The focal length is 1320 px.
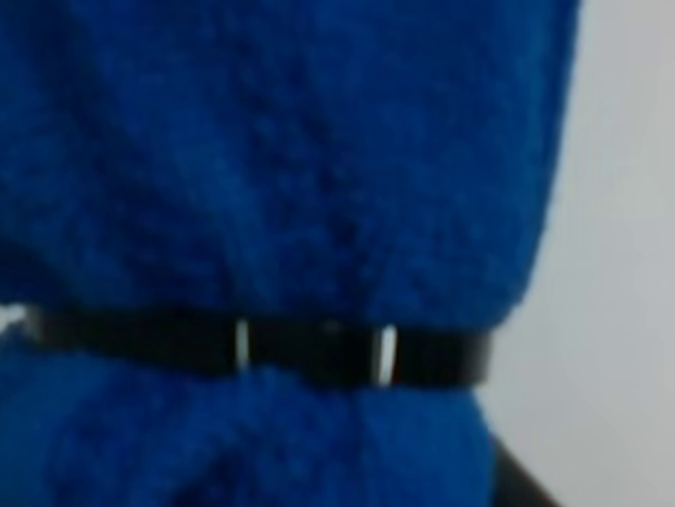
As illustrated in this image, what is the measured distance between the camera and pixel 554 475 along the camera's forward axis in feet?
0.963

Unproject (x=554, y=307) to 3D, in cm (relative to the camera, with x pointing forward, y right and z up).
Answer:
(30.2, 4.8, -1.2)

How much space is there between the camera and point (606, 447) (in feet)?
0.969

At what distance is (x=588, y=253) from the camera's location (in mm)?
305

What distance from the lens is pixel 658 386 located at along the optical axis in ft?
0.981

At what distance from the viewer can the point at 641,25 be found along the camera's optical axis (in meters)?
0.319

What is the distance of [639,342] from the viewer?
301 mm

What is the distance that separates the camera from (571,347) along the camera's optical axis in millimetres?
300

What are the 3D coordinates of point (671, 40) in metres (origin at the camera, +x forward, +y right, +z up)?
(0.319, 0.078, 0.050)

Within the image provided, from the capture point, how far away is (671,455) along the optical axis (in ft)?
0.970

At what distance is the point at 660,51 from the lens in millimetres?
318

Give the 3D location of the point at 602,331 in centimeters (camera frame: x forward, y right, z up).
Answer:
(30.1, 5.8, -1.7)
